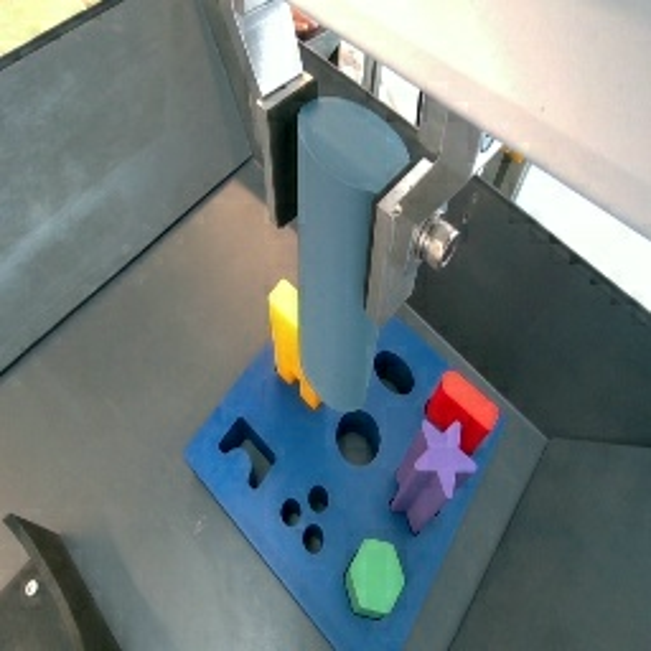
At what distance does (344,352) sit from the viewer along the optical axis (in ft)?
0.512

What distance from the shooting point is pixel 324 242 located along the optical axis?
0.421 feet

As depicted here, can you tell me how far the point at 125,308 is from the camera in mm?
496

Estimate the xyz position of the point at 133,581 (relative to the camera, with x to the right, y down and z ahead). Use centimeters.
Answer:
(-17.8, 18.5, 37.8)

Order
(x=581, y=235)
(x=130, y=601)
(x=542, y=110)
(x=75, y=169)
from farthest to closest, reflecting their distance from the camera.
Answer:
(x=75, y=169), (x=581, y=235), (x=130, y=601), (x=542, y=110)

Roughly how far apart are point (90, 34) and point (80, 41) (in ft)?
0.048

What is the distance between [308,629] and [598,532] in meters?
0.266

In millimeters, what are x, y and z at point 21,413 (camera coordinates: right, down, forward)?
(-332, 74, 439)

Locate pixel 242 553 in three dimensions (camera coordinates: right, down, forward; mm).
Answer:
(-74, 169, 390)

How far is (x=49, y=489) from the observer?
40.8 cm

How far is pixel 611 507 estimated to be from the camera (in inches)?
13.87

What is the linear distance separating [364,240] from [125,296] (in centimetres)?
46.0

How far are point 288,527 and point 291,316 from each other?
14.4 centimetres

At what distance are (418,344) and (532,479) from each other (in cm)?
16.1

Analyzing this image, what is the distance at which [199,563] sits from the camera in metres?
0.385

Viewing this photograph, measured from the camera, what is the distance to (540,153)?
67mm

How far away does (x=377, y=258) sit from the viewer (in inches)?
4.58

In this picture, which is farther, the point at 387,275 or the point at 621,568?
the point at 621,568

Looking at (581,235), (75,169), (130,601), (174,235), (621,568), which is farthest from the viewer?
(174,235)

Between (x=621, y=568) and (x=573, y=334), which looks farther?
(x=573, y=334)

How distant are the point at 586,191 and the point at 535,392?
1.388 ft

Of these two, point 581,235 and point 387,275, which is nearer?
point 387,275

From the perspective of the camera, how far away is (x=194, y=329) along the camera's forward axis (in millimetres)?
487
